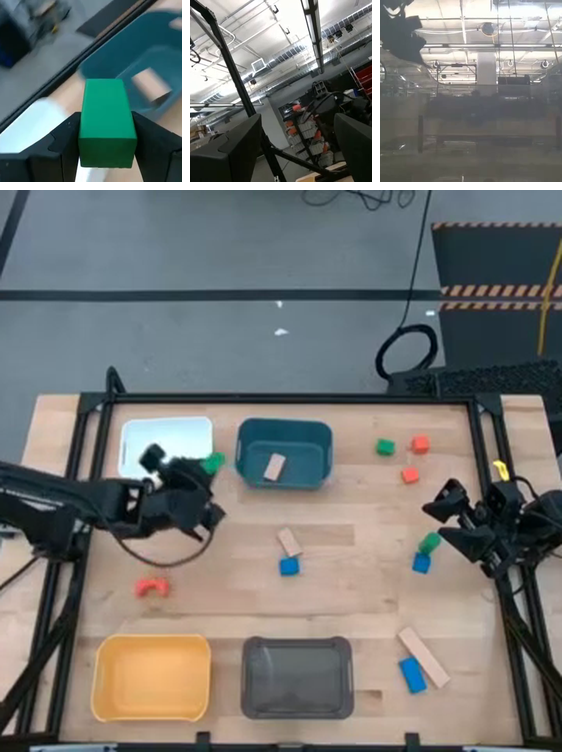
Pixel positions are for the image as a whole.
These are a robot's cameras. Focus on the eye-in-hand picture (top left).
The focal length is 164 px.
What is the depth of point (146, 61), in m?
0.340
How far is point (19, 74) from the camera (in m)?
2.208
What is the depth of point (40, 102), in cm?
25.4
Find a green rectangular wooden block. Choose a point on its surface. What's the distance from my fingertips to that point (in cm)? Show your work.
Where the fingertips would meet: at (106, 121), depth ≈ 11.0 cm
Green rectangular wooden block: at (107, 124), depth ≈ 8.7 cm
Forward = object depth - fingertip depth = 8.7 - 11.0 = -2.3 cm
Right of the fingertips ≈ -0.2 cm
Down from the fingertips ≈ -0.3 cm
Distance = sqrt(forward^2 + right^2 + down^2) = sqrt((-2.3)^2 + (-0.2)^2 + (-0.3)^2) = 2.3 cm
